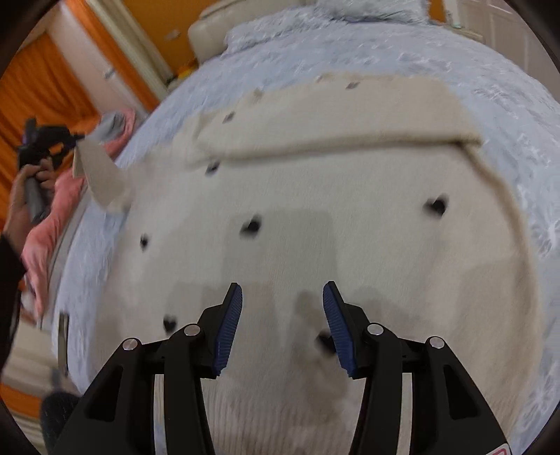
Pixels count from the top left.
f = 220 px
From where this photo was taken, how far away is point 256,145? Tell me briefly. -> Close to 0.276 meters.
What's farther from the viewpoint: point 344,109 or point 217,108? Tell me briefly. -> Point 217,108 is farther.
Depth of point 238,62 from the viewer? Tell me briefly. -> It's about 0.713 meters away.
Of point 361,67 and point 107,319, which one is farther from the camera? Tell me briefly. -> It would be point 361,67.
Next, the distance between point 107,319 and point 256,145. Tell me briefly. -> Looks like 0.337 meters.
